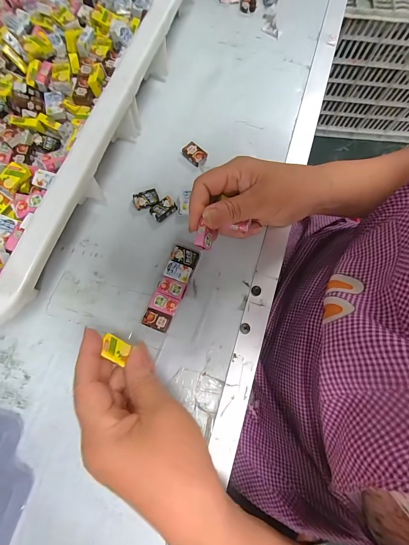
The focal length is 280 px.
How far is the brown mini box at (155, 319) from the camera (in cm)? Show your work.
Opposite edges: (143, 315), (169, 325)
Actual size ≈ 2.6 cm
Size in the image = √((169 − 143)² + (325 − 315)²) = 28 px
Depth = focal length × actual size ÷ size in the image = 280 × 2.6 ÷ 28 = 26.0 cm
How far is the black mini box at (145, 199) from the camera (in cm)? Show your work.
Opposite edges: (133, 204), (158, 196)
Actual size ≈ 2.8 cm
Size in the image = √((158 − 133)² + (204 − 196)²) = 26 px
Depth = focal length × actual size ÷ size in the image = 280 × 2.8 ÷ 26 = 30.2 cm
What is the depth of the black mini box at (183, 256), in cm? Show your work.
Opposite edges: (172, 251), (198, 261)
Actual size ≈ 2.8 cm
Size in the image = √((198 − 172)² + (261 − 251)²) = 28 px
Depth = focal length × actual size ÷ size in the image = 280 × 2.8 ÷ 28 = 28.0 cm
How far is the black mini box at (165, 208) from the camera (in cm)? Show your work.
Opposite edges: (153, 217), (174, 201)
Actual size ≈ 2.7 cm
Size in the image = √((174 − 153)² + (217 − 201)²) = 26 px
Depth = focal length × actual size ÷ size in the image = 280 × 2.7 ÷ 26 = 29.1 cm
